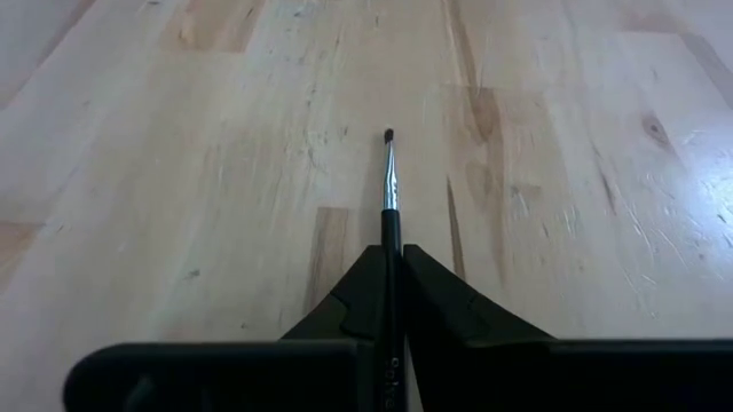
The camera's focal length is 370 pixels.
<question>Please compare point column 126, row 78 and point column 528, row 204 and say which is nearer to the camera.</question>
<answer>Weighing point column 126, row 78 against point column 528, row 204 for camera distance, the nearer is point column 528, row 204.</answer>
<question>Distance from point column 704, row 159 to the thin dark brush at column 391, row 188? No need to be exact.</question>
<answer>The Euclidean distance from the thin dark brush at column 391, row 188 to point column 704, row 159 measures 11 centimetres.</answer>
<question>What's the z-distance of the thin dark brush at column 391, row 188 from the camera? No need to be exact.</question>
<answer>The photo places the thin dark brush at column 391, row 188 at a depth of 12 centimetres.</answer>
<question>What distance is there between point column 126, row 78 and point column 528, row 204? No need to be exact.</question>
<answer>Measured point to point, point column 126, row 78 and point column 528, row 204 are 16 centimetres apart.</answer>
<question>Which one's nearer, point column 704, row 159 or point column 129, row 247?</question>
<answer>Between point column 704, row 159 and point column 129, row 247, the one more in the foreground is point column 129, row 247.</answer>
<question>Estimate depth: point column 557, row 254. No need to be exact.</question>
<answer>Looking through the camera, point column 557, row 254 is about 11 centimetres away.</answer>
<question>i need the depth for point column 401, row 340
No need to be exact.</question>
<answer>The z-distance from the camera to point column 401, row 340 is 9 centimetres.</answer>
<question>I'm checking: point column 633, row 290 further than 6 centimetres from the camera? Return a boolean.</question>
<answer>True</answer>
